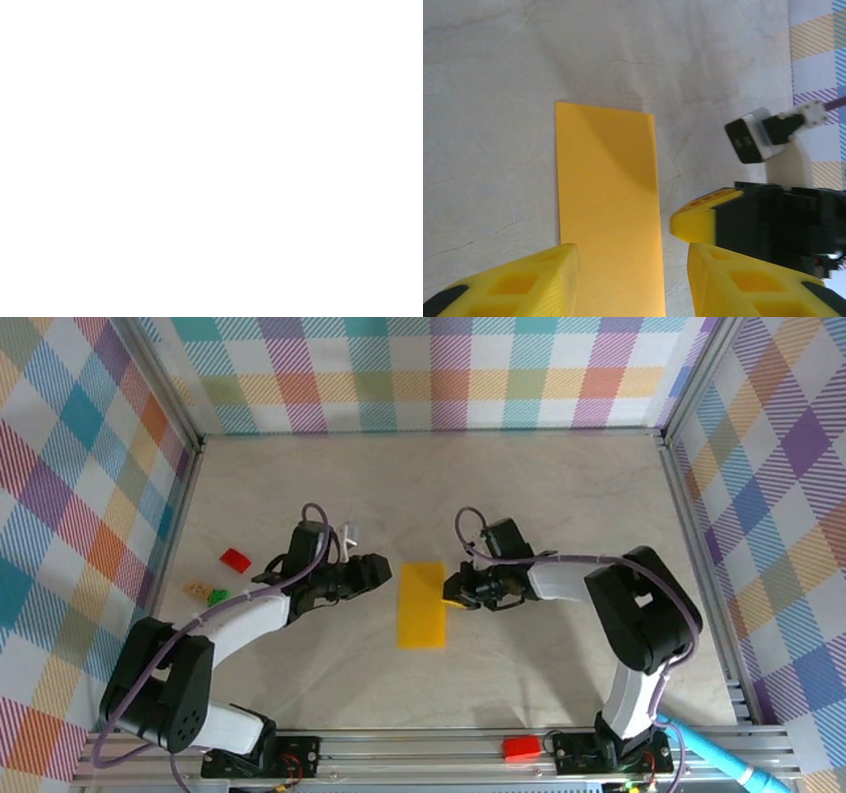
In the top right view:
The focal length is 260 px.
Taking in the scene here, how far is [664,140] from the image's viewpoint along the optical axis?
0.826 feet

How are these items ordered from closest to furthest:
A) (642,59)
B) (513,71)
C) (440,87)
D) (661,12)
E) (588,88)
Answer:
(440,87), (513,71), (588,88), (642,59), (661,12)

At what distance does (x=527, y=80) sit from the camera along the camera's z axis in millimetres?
158

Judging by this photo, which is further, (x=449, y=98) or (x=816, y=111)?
(x=816, y=111)

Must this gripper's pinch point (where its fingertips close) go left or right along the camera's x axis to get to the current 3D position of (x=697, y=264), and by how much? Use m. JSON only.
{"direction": "right", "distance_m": 0.020}

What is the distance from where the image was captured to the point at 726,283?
0.064 meters

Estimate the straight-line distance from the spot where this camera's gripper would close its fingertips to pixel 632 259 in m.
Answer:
0.132

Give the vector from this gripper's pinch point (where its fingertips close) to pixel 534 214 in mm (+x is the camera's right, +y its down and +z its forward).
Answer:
(-60, -1, 65)

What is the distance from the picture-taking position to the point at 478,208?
0.449 ft

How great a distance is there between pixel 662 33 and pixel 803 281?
24.7cm

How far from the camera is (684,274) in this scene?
268 mm

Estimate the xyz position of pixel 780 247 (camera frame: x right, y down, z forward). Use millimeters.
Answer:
(112, 66, 191)

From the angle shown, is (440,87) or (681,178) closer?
(440,87)

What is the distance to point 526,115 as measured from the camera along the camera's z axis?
0.157m

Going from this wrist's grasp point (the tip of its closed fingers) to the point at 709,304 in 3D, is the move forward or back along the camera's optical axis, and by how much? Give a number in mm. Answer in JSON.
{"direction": "back", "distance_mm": 22}

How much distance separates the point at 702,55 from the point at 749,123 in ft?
0.458

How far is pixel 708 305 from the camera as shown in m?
0.072

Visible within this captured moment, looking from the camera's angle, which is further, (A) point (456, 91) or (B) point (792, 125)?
(B) point (792, 125)

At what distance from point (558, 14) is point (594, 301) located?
0.204 meters

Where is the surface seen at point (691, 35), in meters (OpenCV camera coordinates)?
(0.070, -0.142, 0.294)

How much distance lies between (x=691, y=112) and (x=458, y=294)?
0.868 feet

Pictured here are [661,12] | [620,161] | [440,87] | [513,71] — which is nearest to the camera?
[440,87]

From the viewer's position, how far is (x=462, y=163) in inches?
5.21

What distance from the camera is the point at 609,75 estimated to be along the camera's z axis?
0.205 m

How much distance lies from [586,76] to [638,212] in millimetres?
118

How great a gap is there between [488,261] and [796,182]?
22.4cm

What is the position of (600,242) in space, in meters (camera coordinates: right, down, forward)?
(-0.022, 0.062, 0.193)
